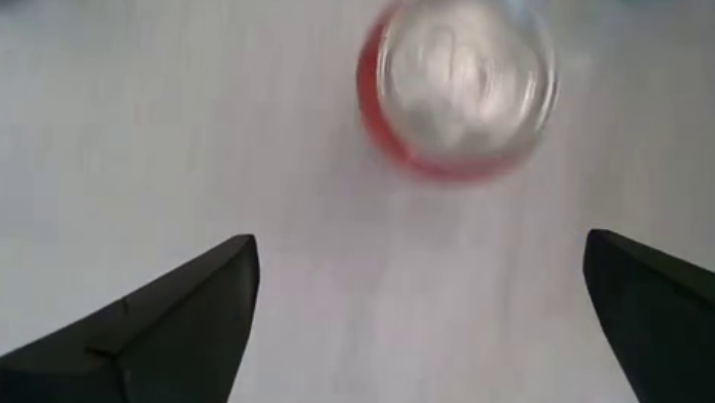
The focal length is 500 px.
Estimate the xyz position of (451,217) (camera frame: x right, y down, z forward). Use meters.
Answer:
(0.051, 0.008, 0.268)

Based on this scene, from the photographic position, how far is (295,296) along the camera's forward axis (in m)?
0.27

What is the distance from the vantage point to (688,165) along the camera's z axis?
0.876 feet

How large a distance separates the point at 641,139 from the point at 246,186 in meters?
0.22

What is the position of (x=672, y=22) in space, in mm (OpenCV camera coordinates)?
(176, -100, 262)

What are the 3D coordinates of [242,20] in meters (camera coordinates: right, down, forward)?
(-0.061, -0.097, 0.262)

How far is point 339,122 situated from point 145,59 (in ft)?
0.35

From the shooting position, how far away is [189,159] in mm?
265

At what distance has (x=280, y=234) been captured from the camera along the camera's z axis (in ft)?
0.88

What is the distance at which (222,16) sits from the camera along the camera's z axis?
0.857ft

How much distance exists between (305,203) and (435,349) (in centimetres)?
10.6

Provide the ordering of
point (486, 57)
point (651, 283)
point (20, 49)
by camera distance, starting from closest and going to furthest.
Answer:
point (651, 283) < point (486, 57) < point (20, 49)

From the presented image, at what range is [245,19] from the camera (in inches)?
10.29

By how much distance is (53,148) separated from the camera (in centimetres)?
26.4

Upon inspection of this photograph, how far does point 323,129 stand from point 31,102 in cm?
15.4

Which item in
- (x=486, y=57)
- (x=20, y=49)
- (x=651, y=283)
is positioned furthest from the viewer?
(x=20, y=49)

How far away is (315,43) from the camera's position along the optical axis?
0.26 metres

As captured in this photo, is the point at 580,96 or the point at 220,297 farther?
the point at 580,96

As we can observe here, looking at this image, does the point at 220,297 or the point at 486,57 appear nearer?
the point at 220,297

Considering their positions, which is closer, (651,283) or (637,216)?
(651,283)

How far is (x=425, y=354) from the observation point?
0.889 feet

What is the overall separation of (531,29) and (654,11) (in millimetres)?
168

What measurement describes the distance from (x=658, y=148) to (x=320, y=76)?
0.19 metres
